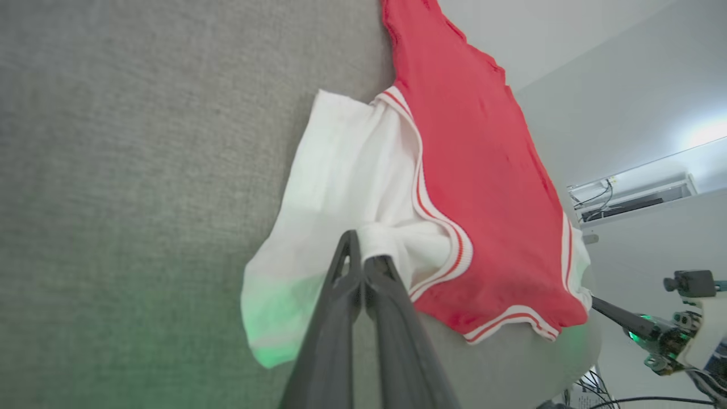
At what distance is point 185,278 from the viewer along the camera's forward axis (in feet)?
0.349

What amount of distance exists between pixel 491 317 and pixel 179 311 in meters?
0.201

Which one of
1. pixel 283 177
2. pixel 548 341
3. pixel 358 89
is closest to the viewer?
pixel 283 177

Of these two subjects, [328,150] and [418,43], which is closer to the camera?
[328,150]

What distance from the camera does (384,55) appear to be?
0.212m

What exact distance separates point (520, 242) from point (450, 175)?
4.18 inches

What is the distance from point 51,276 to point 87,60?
0.256ft

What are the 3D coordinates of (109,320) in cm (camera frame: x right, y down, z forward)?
(-8.4, 4.1, 9.1)

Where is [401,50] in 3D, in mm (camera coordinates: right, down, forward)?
(31, -112, 214)

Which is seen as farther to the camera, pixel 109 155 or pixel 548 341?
pixel 548 341

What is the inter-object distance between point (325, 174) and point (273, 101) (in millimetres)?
46

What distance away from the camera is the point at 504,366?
22.9 cm

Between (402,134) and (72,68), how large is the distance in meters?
0.149

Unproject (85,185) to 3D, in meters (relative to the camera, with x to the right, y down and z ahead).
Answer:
(-0.095, -0.004, 0.093)

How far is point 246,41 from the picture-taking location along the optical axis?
0.141 meters

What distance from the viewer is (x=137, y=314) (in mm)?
95

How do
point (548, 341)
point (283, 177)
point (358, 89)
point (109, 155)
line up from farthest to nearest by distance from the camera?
point (548, 341), point (358, 89), point (283, 177), point (109, 155)

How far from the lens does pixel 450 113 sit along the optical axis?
236 mm

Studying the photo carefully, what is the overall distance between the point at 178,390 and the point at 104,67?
0.401 ft

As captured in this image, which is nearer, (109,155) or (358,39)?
(109,155)

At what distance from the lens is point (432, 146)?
0.203 meters

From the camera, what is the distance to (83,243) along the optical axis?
9.1 cm

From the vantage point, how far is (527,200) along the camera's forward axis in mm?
302
